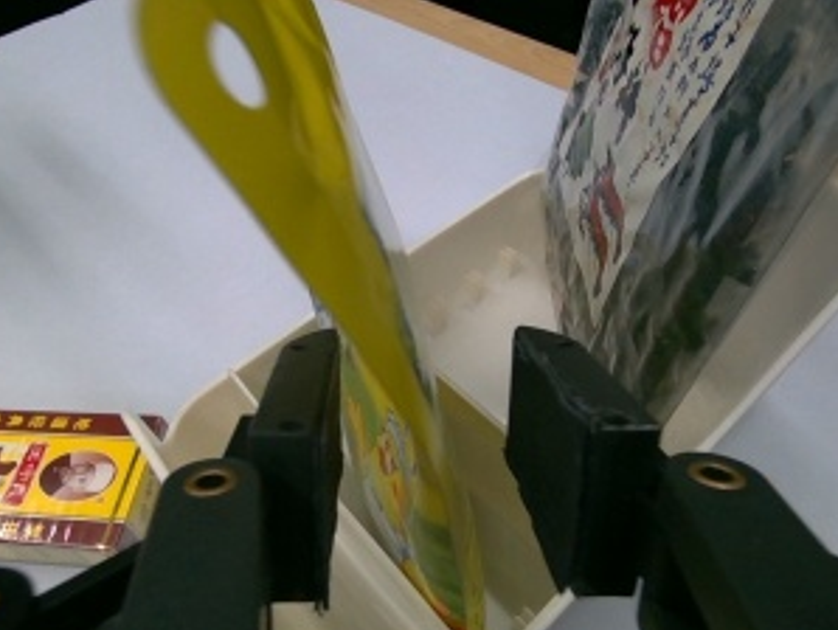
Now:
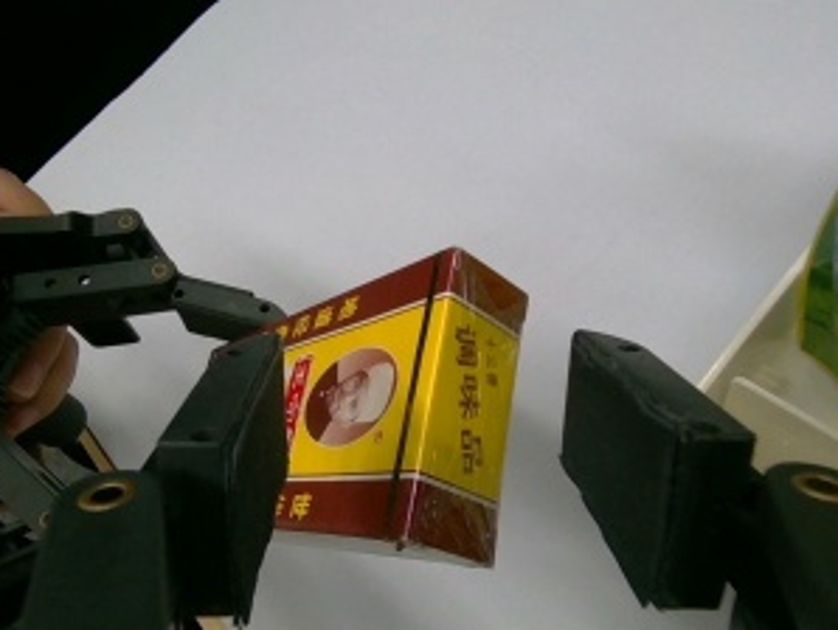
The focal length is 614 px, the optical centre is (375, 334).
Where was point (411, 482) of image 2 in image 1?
moved
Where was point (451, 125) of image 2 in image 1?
[193, 166]
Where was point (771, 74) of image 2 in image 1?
[431, 186]
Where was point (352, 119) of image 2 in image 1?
[119, 142]
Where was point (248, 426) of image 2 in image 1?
on the gripper
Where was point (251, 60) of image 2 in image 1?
[60, 72]
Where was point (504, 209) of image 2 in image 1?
[201, 240]
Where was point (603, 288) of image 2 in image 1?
[244, 316]
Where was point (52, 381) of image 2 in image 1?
out of view
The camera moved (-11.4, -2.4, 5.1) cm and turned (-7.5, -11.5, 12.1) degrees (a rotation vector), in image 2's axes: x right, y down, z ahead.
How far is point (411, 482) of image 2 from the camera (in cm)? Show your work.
In image 1: it moved, so can't triangulate
Depth ≈ 11.1 cm
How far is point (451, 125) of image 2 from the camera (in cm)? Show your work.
In image 1: (193, 166)
Lens distortion: small
Without the rotation = (193, 166) rotated by (7.5, 11.5, -12.1) degrees = (277, 116)
Shift in x = 277 − 451 = -174 px
Pixels from centre = 277 − 375 = -98 px
Depth = (focal length × move right − pixels from centre × move ahead) ÷ shift = (614 × (-11.4) − (-98) × 5.1) ÷ (-174) = (-6999.6 − (-499.8)) ÷ (-174) = -6499.8 ÷ (-174) = 37.4 cm
